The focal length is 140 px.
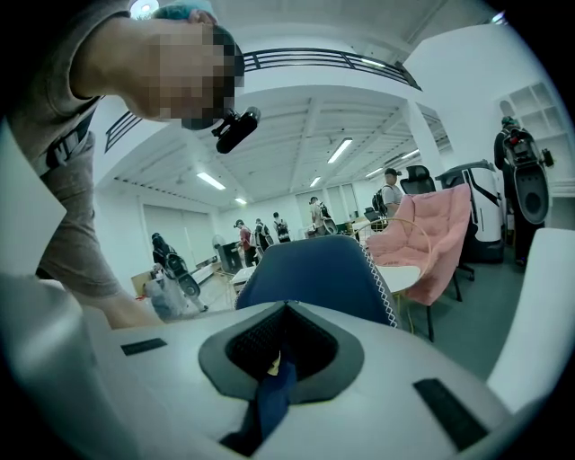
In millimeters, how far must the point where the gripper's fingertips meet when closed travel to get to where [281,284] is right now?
230

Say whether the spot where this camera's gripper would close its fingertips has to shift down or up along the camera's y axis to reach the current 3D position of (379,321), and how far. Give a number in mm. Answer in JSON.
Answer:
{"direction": "down", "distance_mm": 88}

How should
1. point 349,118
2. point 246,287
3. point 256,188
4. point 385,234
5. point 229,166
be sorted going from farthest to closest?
1. point 256,188
2. point 229,166
3. point 349,118
4. point 385,234
5. point 246,287

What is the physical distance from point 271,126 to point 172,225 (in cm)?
377.2

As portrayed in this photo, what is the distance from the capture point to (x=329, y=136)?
2615 millimetres

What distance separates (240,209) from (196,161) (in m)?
2.848

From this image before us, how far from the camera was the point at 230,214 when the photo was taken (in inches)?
195.87

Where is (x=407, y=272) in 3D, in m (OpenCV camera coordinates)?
(0.628, 0.211, 0.558)

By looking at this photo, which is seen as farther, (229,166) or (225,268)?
(225,268)

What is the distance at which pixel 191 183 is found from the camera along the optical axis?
3020mm

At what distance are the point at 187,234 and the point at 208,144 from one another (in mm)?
3199

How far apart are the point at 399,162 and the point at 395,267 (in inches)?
232.52

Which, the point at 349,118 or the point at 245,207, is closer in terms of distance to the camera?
the point at 349,118

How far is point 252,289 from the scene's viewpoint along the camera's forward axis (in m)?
0.373

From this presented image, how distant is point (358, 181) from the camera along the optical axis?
5.156 metres

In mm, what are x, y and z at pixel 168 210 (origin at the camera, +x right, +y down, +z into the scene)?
(-3510, -646, 3195)

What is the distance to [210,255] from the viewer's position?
16.009ft

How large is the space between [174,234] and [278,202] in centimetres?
375.1

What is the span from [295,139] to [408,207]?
2.533 metres

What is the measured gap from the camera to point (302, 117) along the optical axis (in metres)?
1.896

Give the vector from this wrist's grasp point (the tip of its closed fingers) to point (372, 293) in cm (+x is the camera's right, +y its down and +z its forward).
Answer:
(15.1, 5.0, 9.1)

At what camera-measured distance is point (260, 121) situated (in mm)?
1802

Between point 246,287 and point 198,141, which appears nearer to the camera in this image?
point 246,287

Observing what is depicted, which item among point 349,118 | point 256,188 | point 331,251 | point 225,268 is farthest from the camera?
point 256,188

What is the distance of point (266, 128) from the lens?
6.627 feet

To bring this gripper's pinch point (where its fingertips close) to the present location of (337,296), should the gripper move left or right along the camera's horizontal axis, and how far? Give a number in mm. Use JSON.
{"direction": "right", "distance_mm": 100}

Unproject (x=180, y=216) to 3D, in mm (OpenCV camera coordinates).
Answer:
(-3495, -537, 3700)
